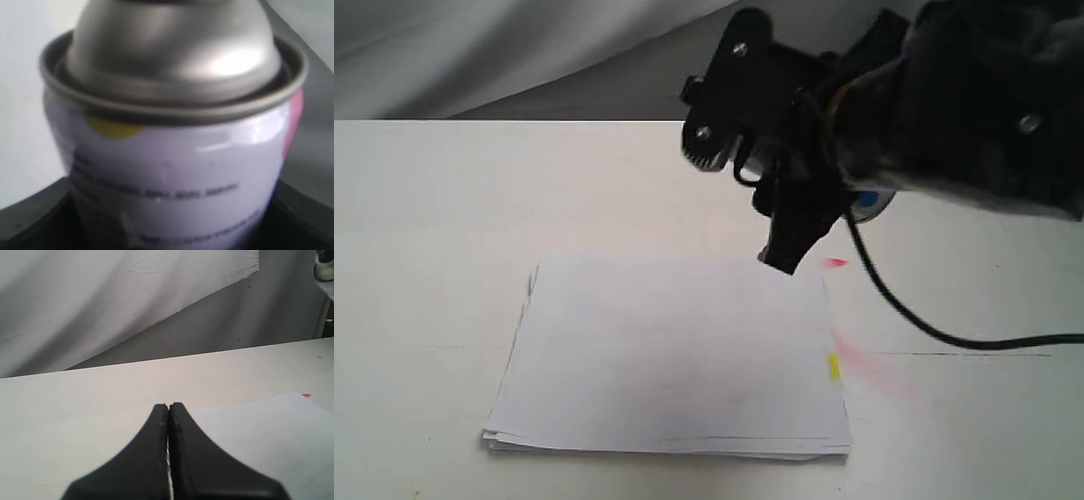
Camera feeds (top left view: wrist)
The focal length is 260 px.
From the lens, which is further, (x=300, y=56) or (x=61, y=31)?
(x=300, y=56)

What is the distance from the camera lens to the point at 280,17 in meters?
0.67

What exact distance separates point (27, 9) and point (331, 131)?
0.77 metres

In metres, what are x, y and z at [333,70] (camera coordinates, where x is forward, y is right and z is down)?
(0.650, 0.417, -0.113)

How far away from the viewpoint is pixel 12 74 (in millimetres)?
278

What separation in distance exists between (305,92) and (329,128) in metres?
0.12

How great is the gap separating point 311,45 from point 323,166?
0.37 m

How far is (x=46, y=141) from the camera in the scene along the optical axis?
0.29m

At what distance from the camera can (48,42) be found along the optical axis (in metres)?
0.31

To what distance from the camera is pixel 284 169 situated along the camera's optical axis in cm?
86.0

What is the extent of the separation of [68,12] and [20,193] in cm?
22.7

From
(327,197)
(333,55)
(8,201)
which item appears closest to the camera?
(8,201)

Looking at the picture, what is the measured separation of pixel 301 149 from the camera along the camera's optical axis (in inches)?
31.41

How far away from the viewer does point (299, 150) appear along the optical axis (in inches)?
31.63

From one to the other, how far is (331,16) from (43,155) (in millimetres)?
661

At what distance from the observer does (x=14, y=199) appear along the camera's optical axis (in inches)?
10.14

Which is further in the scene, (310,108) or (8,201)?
(310,108)

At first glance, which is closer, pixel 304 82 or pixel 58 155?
pixel 58 155

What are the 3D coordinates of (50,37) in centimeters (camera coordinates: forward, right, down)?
(31.5, -14.1, -9.5)

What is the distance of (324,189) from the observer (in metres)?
0.80

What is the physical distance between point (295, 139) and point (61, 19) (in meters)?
0.73

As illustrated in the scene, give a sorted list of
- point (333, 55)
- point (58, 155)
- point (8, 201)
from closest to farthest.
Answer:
point (8, 201)
point (58, 155)
point (333, 55)

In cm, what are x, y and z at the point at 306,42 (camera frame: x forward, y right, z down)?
(65.7, 35.4, -18.4)
